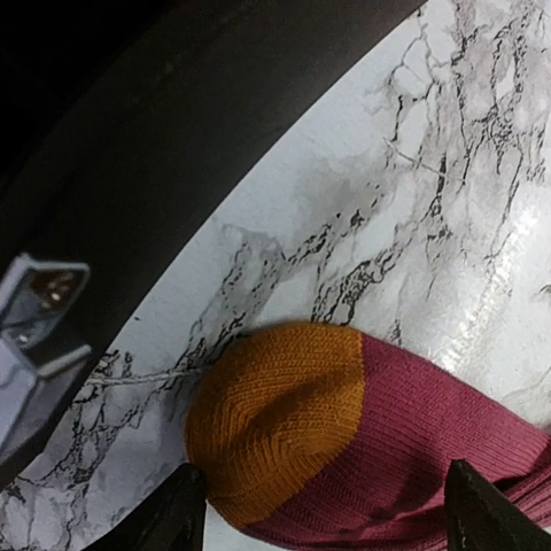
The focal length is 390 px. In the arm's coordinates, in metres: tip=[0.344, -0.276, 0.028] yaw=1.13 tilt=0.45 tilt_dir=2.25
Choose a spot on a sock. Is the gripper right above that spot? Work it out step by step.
Sock: pixel (327, 433)
Where the gripper would land: (322, 480)
Gap right in the image ≈ 0.001 m
Gap up in the image ≈ 0.014 m
Image right, in the arm's axes = (cos(yaw), sin(yaw)) = (cos(1.13), sin(1.13)) = (0.427, 0.904)
Image up, in the arm's axes = (-sin(yaw), cos(yaw)) = (-0.904, 0.427)
Move = gap right * image right + gap up * image up = 0.001 * (0.427, 0.904) + 0.014 * (-0.904, 0.427) = (-0.012, 0.007) m
Target = tip + move = (0.344, -0.276) + (-0.012, 0.007) = (0.332, -0.269) m
Length of the move = sqrt((-0.012)^2 + 0.007^2) = 0.014 m
Lined up (within 0.02 m)? 0.014 < 0.02, so yes
